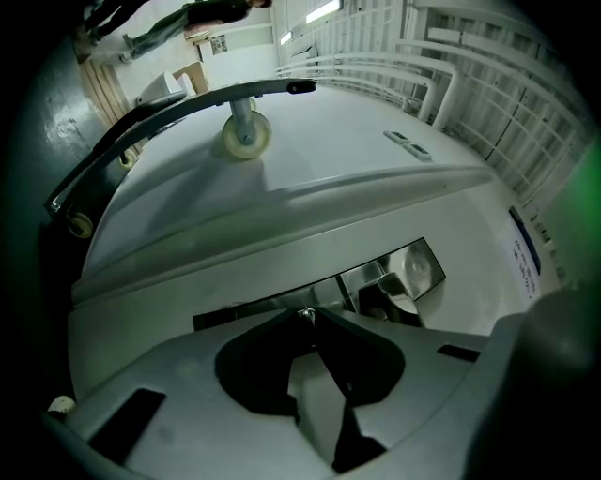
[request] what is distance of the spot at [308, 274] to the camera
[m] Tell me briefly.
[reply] Maybe 0.157 m.
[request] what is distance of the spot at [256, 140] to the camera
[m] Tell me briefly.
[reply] Maybe 0.304 m.
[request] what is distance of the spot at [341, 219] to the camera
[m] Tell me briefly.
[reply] Maybe 0.203 m.
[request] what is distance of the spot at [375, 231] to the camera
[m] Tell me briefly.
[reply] Maybe 0.185 m.
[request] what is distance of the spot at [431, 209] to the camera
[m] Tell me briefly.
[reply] Maybe 0.207 m.
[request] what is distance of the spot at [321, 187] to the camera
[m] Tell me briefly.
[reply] Maybe 0.240 m.
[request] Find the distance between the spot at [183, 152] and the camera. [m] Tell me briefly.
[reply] Roughly 0.446 m.
